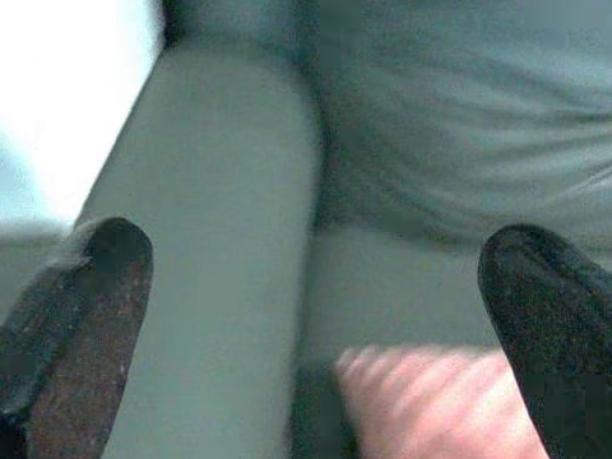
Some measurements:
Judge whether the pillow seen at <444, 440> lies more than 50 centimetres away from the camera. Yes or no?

no

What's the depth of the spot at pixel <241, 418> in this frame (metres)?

0.291 metres

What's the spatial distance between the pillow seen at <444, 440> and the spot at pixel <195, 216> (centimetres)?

20.7 centimetres

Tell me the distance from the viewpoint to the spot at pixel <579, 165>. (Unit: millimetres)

521 millimetres

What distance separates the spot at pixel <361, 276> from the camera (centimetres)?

50.3 centimetres

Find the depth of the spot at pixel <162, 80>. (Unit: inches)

18.5 inches

